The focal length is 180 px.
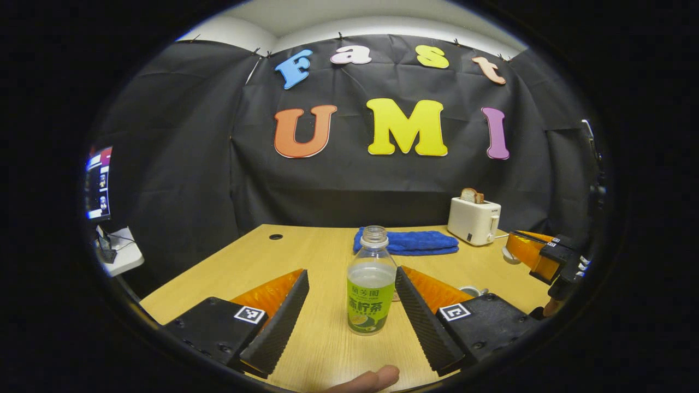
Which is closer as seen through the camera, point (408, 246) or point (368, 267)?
point (368, 267)

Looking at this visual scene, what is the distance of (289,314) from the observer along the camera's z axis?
0.266ft

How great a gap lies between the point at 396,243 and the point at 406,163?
352 millimetres

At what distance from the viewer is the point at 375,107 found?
0.60m

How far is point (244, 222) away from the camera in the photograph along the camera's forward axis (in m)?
0.70

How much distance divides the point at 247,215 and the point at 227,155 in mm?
336

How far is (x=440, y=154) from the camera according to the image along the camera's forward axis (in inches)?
24.36

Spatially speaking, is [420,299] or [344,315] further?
[344,315]

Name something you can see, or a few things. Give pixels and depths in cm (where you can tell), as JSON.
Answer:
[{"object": "water bottle", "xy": [371, 289]}, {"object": "wooden table", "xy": [306, 251], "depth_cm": 47.0}, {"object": "white toaster", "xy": [474, 220], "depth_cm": 46.6}, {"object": "folded blue towel", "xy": [415, 243], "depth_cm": 44.8}]

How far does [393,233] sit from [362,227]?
0.517ft

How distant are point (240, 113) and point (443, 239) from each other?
1.05 metres

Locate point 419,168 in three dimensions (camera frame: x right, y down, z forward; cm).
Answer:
(27.3, -14.0, 63.6)

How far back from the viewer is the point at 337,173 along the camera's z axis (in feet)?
2.15

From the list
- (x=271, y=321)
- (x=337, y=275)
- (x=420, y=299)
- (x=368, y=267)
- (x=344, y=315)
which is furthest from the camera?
(x=337, y=275)

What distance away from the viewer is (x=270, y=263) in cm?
37.8

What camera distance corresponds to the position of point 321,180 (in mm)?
662

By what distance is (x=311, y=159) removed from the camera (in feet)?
2.15

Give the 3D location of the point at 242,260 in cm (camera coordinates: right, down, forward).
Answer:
(-28.7, 18.3, 37.7)
